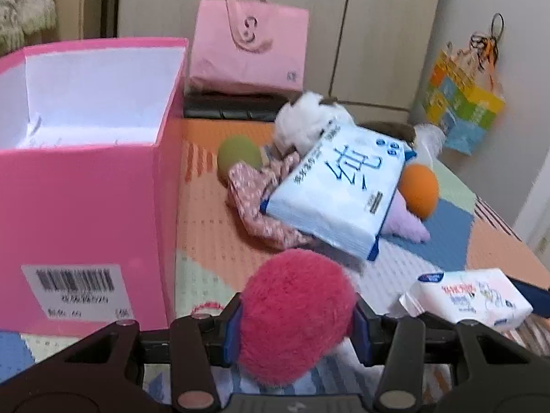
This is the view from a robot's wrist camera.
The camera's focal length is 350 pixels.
[request] A time-of-flight sensor at the camera times light round trips. Which gives the longer round trip: the fluffy red pompom or the white plush?
[reply] the white plush
[request] In which direction, right or left, would the open pink box at (x=50, y=193) travel across the frame if it were brought toward the middle?
[reply] right
